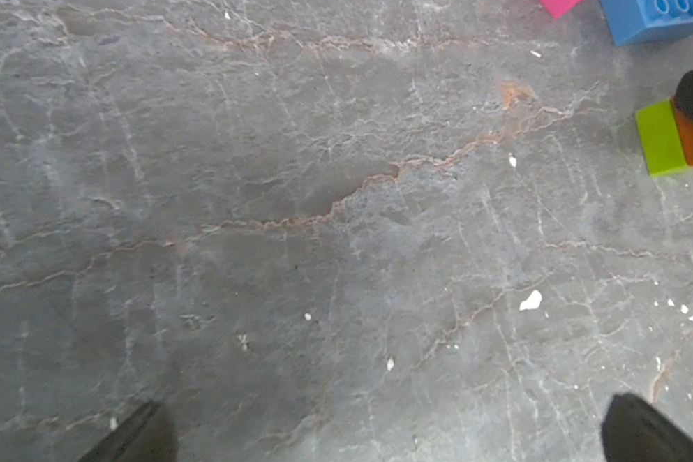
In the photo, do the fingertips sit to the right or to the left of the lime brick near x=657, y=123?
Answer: left
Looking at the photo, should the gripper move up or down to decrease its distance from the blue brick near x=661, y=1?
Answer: up
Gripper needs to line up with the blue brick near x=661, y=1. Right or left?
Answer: right
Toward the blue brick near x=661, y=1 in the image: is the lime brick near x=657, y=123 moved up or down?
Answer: up
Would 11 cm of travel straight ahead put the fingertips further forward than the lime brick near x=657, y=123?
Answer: nope
